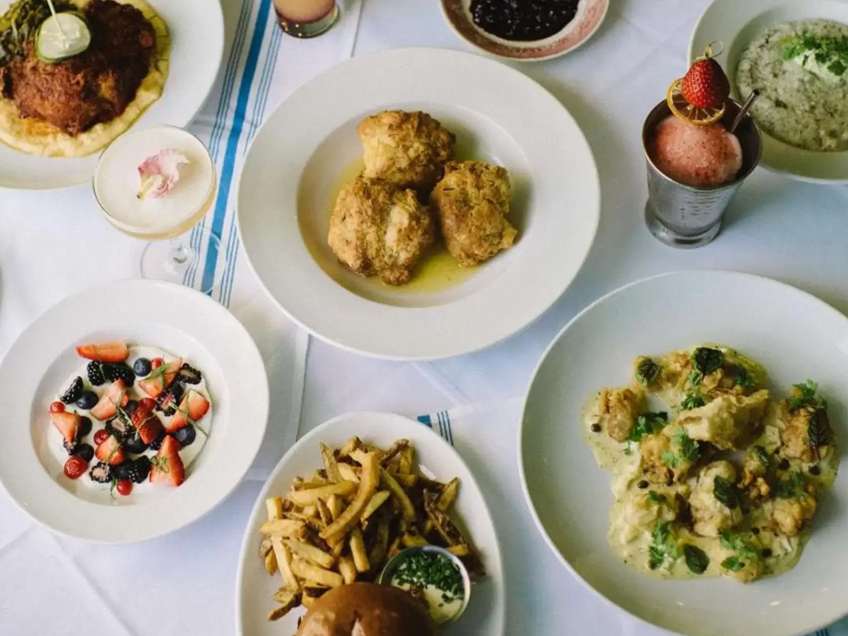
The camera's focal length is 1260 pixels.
Any idea how far the white cloth napkin @ 71,210 is from the fried chicken dish @ 67,77? Roughly is fine. Tell me briefly.

About 11 cm apart.

Any idea how far the berry and yogurt bowl @ 127,410 is from the french fries @ 356,521? Roughly is fine. Tell me briefly.

About 20 cm apart.

Any idea how far the white dinner plate @ 789,358 is from point 825,162? Roughly is fine. Tell me briefly.

About 15 cm apart.

Any idea how far point 278,582 is from point 186,396? Roughly is fine. Tell me briefly.

About 15 cm apart.

What depth would a depth sensor at the camera report for the white dinner plate @ 789,358? Roughly is fine. Tell me briefly.

Approximately 86 cm.

Camera-to-fried chicken dish @ 67,77 range? Roughly is fine. Tell me briefly.

Maybe 103 cm.

